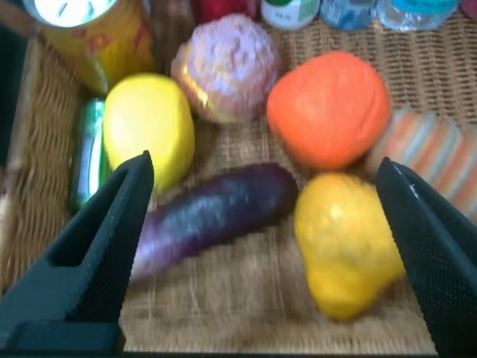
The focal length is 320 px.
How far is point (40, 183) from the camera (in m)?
0.199
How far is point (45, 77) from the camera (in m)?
0.208
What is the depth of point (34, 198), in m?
0.195
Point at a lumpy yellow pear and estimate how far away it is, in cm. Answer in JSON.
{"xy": [347, 244], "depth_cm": 17.2}
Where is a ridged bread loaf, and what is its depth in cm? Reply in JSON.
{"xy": [476, 184], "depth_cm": 19.7}
